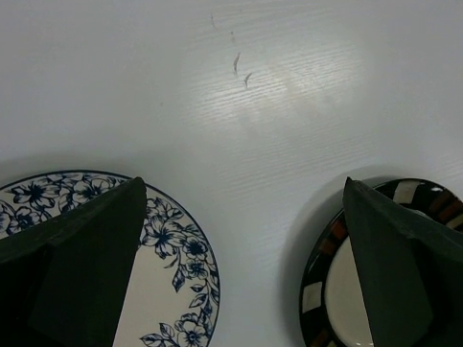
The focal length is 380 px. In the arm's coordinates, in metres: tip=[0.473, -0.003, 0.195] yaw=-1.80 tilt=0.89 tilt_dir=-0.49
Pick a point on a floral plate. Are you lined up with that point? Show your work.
Floral plate: at (171, 309)
Going straight down, the gripper lands at: (189, 159)
Offset right in the picture ≈ -0.018 m
Offset up in the picture ≈ -0.127 m
Picture right, in the arm's axes = (cos(yaw), sin(yaw)) = (cos(-1.80), sin(-1.80)) = (-0.227, -0.974)
Picture up, in the arm's axes = (-sin(yaw), cos(yaw)) = (0.974, -0.227)
Move = offset right · picture right + offset up · picture up = -0.018 · (-0.227, -0.974) + (-0.127) · (0.974, -0.227) = (-0.120, 0.046) m
Goal = tip + move = (0.473, -0.003) + (-0.120, 0.046) = (0.353, 0.043) m
Distance to move = √((-0.120)² + 0.046²) = 0.129 m
Lined up (within 0.02 m)? 0.129 ≥ 0.02, so no
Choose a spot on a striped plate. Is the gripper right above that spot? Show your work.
Striped plate: at (422, 196)
Going straight down, the gripper lands at: (189, 159)
Offset right in the picture ≈ 0.233 m
Offset up in the picture ≈ -0.044 m
Picture right, in the arm's axes = (cos(yaw), sin(yaw)) = (cos(-1.80), sin(-1.80)) = (-0.227, -0.974)
Picture up, in the arm's axes = (-sin(yaw), cos(yaw)) = (0.974, -0.227)
Move = offset right · picture right + offset up · picture up = 0.233 · (-0.227, -0.974) + (-0.044) · (0.974, -0.227) = (-0.096, -0.217) m
Goal = tip + move = (0.473, -0.003) + (-0.096, -0.217) = (0.377, -0.220) m
Distance to move = √((-0.096)² + (-0.217)²) = 0.237 m
Lined up (within 0.02 m)? 0.237 ≥ 0.02, so no
